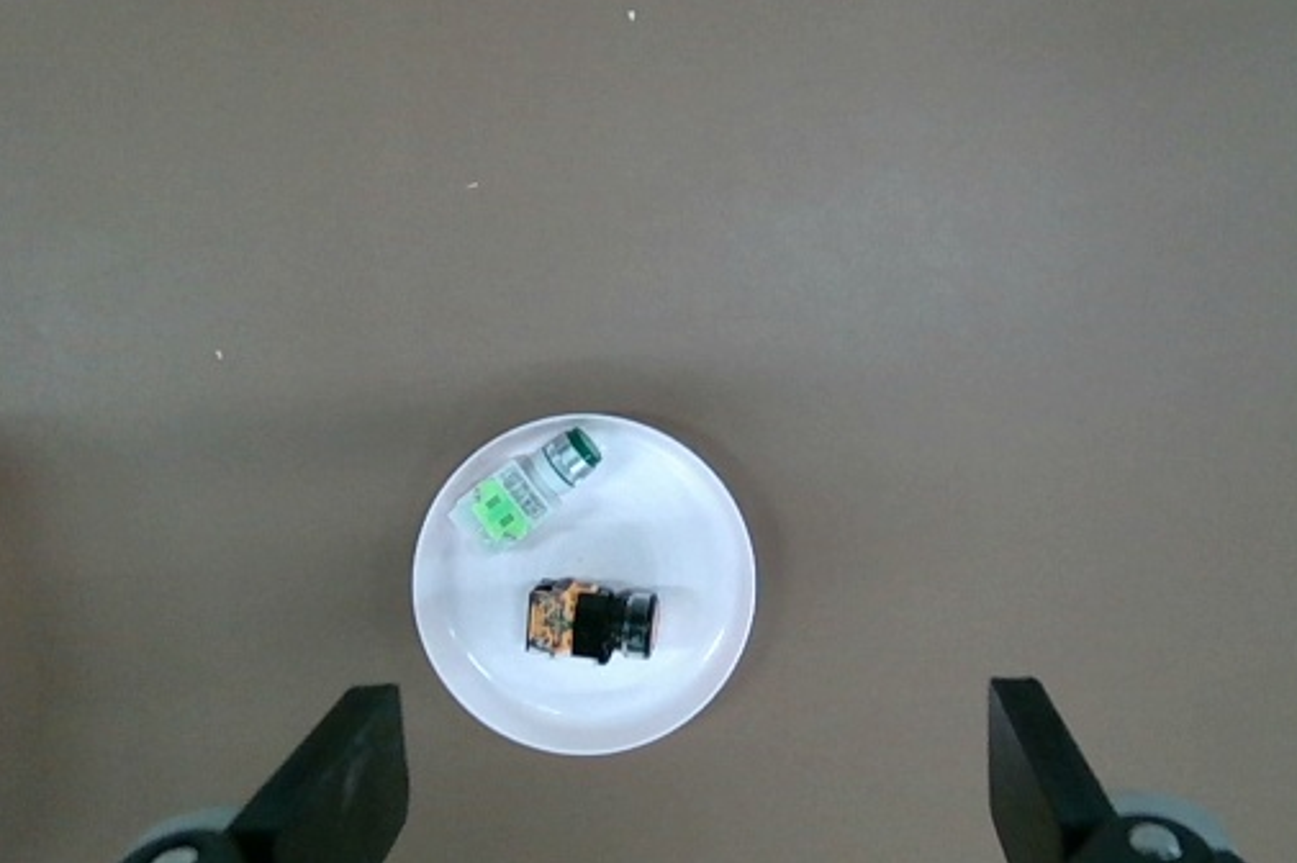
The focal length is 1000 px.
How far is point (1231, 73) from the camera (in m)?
0.560
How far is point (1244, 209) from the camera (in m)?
0.560
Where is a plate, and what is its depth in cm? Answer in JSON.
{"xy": [648, 525], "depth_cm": 54.8}
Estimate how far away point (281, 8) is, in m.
0.546
